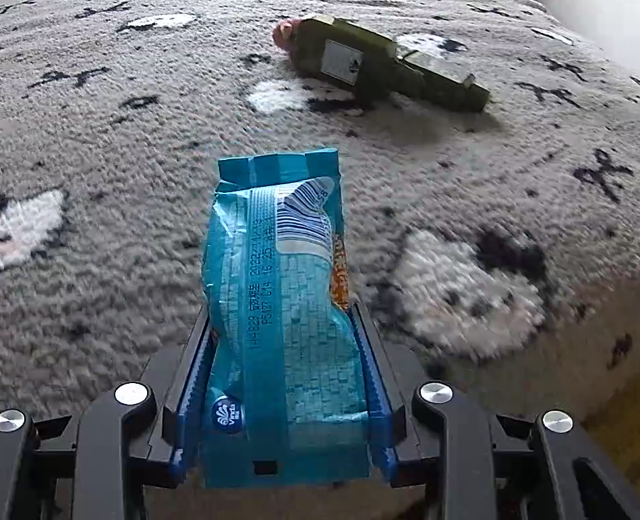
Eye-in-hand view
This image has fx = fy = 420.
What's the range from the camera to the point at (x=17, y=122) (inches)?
9.6
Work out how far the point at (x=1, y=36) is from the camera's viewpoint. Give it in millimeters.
377
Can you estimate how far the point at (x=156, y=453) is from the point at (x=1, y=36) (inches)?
23.8
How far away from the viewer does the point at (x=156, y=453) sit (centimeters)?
6.9
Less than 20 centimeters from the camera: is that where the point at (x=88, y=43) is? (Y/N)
N
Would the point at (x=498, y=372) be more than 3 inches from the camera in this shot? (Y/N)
Y
